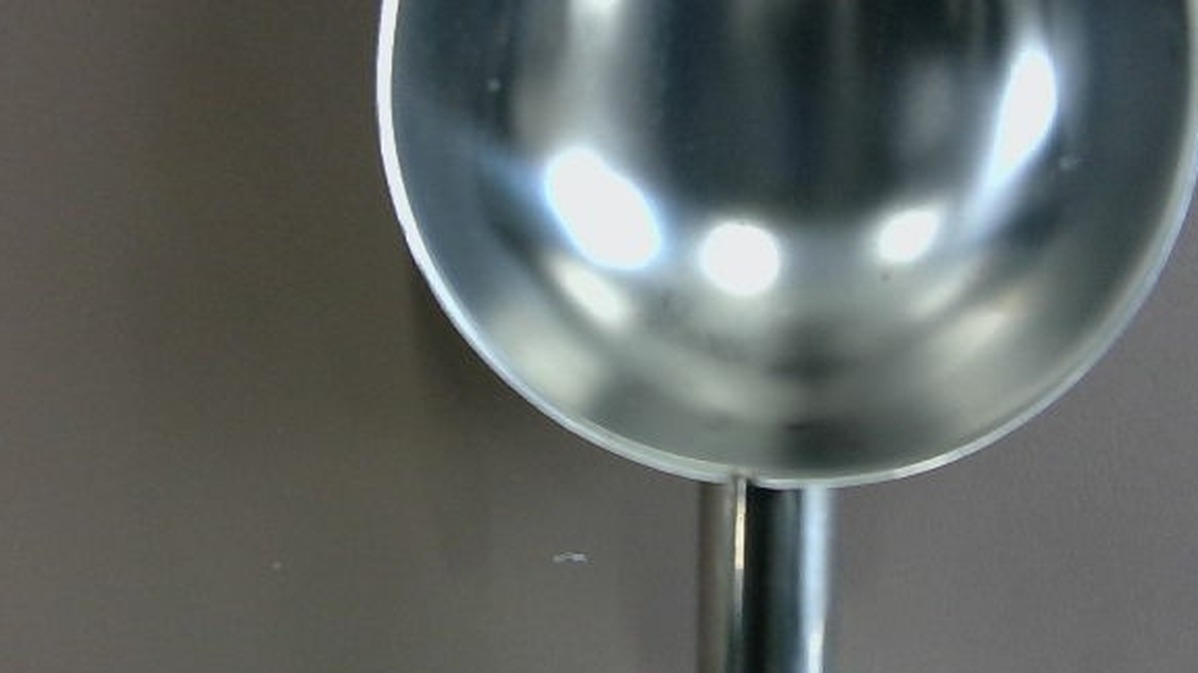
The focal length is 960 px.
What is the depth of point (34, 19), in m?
0.156
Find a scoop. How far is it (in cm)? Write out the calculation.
Location: (790, 107)
Edge pixels: (440, 300), (1140, 300)
Apparent size = 1140 − 440 = 700 px
Physical size ≈ 9.5 cm
Depth = focal length × physical size ÷ apparent size = 960 × 9.5 ÷ 700 = 13.0 cm
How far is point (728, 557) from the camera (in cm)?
16.5
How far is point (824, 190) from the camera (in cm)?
13.2
